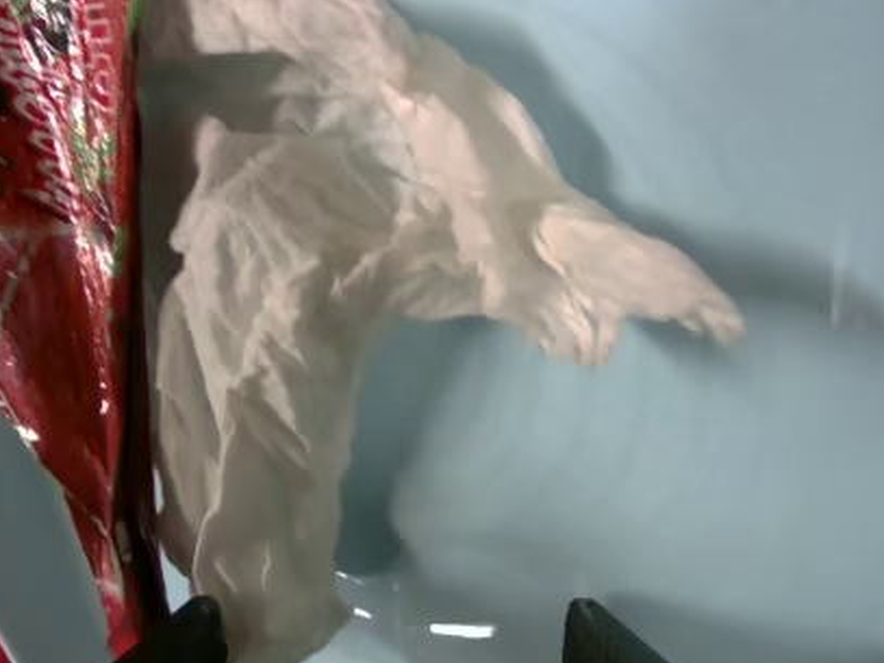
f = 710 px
Distance of the red snack wrapper at (33,224) from the gripper fingertips? A rough figure will do.

Looks like 8 centimetres.

What's the straight-line gap from fingertip to the crumpled white napkin at (294,309)? A rough figure will do.

I'd put it at 4 centimetres.

